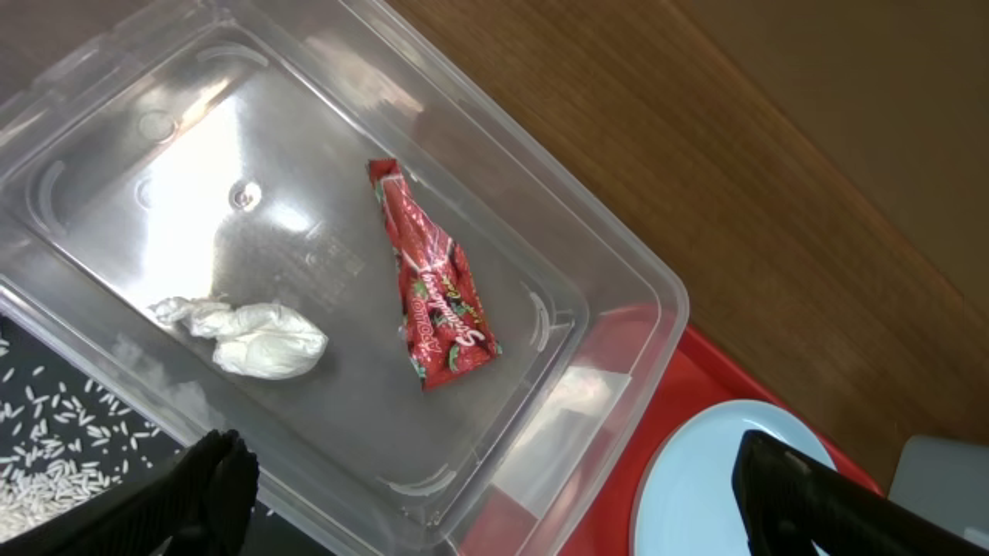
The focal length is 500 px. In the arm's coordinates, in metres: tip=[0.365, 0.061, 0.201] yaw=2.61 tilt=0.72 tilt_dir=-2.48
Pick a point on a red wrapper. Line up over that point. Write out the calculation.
Red wrapper: pixel (452, 340)
Spot straight below the gripper: (380, 407)
Offset right in the image ≈ 0.039 m
Offset up in the image ≈ 0.039 m
Image right, in the arm's axes = (cos(yaw), sin(yaw)) = (cos(2.61), sin(2.61)) = (-0.862, 0.507)
Image up, in the arm's axes = (-sin(yaw), cos(yaw)) = (-0.507, -0.862)
Move = offset right * image right + offset up * image up = 0.039 * (-0.862, 0.507) + 0.039 * (-0.507, -0.862) = (-0.053, -0.014) m
Goal = tip + move = (0.365, 0.061) + (-0.053, -0.014) = (0.312, 0.047) m
Distance to move = sqrt((-0.053)^2 + (-0.014)^2) = 0.055 m
Already lined up (within 0.02 m)? 0.055 >= 0.02, so no
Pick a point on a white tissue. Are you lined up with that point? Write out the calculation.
White tissue: pixel (269, 342)
Spot straight below the gripper: (380, 407)
Offset right in the image ≈ -0.059 m
Offset up in the image ≈ 0.033 m
Image right, in the arm's axes = (cos(yaw), sin(yaw)) = (cos(2.61), sin(2.61)) = (-0.862, 0.507)
Image up, in the arm's axes = (-sin(yaw), cos(yaw)) = (-0.507, -0.862)
Move = offset right * image right + offset up * image up = -0.059 * (-0.862, 0.507) + 0.033 * (-0.507, -0.862) = (0.034, -0.058) m
Goal = tip + move = (0.365, 0.061) + (0.034, -0.058) = (0.399, 0.003) m
Distance to move = sqrt(0.034^2 + (-0.058)^2) = 0.067 m
Lined up (within 0.02 m)? 0.067 >= 0.02, so no
